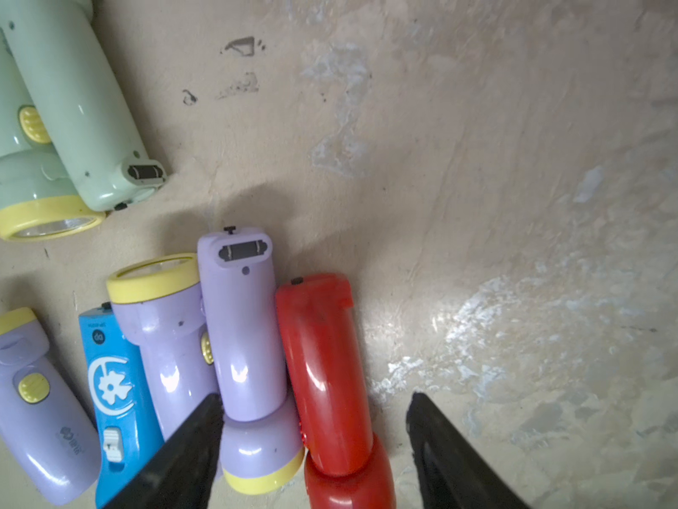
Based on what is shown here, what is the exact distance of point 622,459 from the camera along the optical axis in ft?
0.533

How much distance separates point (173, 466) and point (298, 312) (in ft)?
0.233

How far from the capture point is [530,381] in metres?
0.159

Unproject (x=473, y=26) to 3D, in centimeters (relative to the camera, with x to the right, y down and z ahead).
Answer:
(5.9, -9.4, 13.0)

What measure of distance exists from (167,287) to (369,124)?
12.1 cm

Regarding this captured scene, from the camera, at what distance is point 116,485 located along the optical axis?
16.2 centimetres

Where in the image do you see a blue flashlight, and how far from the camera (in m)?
(112,387), 0.151 m

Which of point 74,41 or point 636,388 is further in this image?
point 636,388

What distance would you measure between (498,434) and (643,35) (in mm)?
185

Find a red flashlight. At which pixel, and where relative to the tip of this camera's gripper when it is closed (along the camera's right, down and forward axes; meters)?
[323,366], offset (0.000, -0.003, 0.033)

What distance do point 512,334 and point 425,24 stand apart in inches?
5.76

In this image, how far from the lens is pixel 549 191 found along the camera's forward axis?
141 mm

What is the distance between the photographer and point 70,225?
0.153 meters

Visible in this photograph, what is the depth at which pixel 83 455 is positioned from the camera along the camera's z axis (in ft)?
0.588

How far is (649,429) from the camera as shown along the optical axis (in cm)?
15.8

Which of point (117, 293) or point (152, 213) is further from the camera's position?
point (152, 213)

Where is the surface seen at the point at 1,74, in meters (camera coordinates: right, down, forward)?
(-0.162, -0.080, 0.123)

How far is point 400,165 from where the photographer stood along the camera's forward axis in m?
0.144
